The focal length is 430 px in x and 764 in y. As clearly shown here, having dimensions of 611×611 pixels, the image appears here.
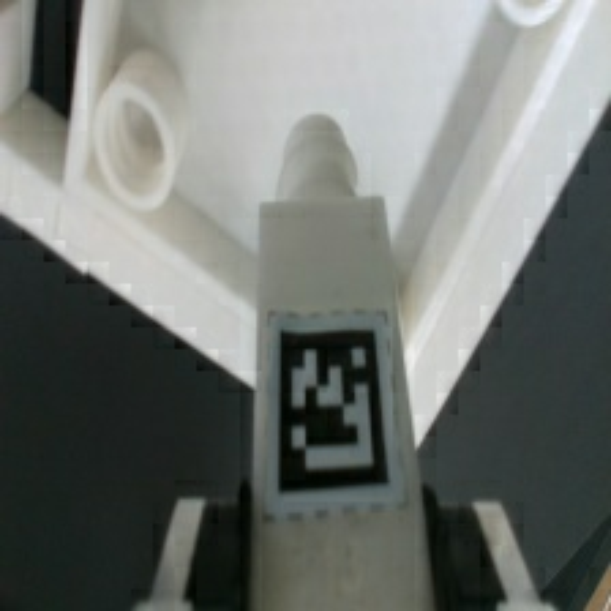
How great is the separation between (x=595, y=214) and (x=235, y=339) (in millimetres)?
180

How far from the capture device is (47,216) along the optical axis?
195mm

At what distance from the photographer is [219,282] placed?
202 mm

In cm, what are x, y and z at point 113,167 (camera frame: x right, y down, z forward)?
(-8.4, -3.2, 18.4)

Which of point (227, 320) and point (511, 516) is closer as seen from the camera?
point (227, 320)

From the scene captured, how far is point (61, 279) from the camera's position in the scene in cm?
23.9

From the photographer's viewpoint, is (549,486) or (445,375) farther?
(549,486)

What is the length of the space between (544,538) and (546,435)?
5.9cm

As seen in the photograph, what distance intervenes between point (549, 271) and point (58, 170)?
239 millimetres

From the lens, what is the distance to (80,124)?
0.587ft

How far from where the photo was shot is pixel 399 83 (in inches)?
7.57

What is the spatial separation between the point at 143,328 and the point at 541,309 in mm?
220

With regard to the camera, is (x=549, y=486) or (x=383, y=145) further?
(x=549, y=486)

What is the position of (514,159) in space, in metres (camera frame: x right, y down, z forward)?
(0.082, -0.032, 0.174)

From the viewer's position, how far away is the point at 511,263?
0.189 m

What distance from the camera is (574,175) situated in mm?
206

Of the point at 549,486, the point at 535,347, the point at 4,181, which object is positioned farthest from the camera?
the point at 549,486

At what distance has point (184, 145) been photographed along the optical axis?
0.195m

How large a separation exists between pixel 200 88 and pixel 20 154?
78mm

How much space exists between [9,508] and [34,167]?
197 millimetres

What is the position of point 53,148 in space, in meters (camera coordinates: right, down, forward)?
(-0.116, -0.039, 0.196)

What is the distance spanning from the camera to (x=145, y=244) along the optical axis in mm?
197

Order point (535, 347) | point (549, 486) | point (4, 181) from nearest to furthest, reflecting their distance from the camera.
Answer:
point (4, 181)
point (535, 347)
point (549, 486)
